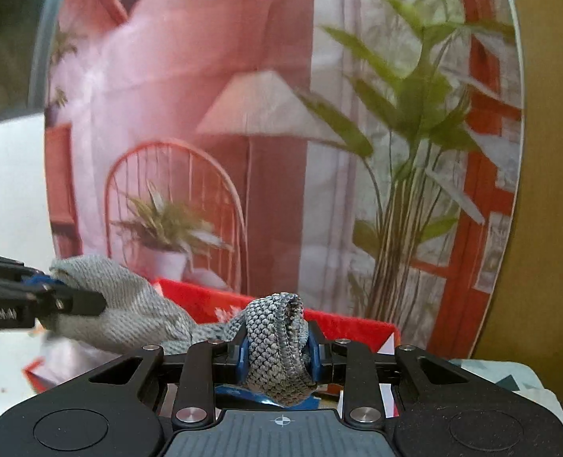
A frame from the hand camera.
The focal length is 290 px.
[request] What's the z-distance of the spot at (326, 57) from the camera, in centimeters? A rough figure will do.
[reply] 47 centimeters
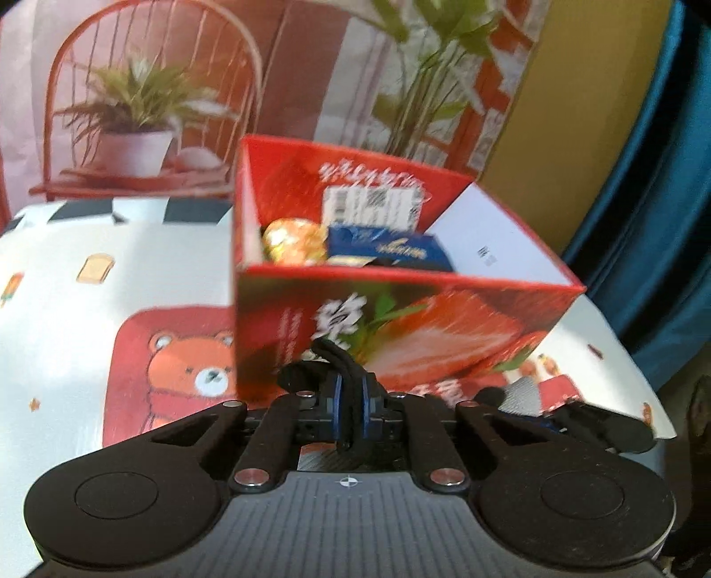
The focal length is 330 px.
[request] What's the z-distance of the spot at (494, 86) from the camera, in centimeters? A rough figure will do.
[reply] 51 centimeters
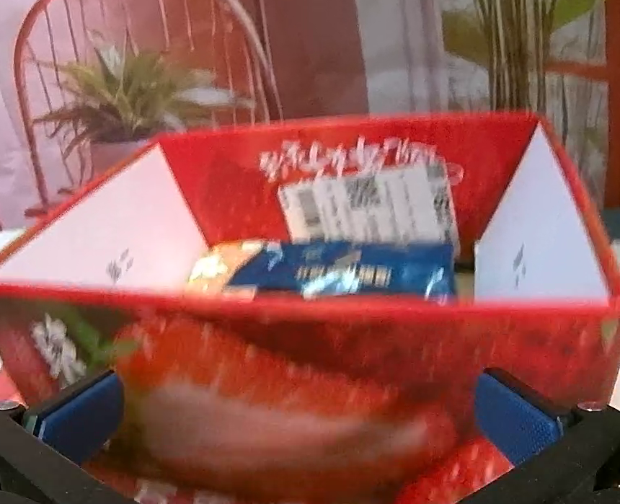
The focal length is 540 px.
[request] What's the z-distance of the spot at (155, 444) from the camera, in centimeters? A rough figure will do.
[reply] 26 centimeters
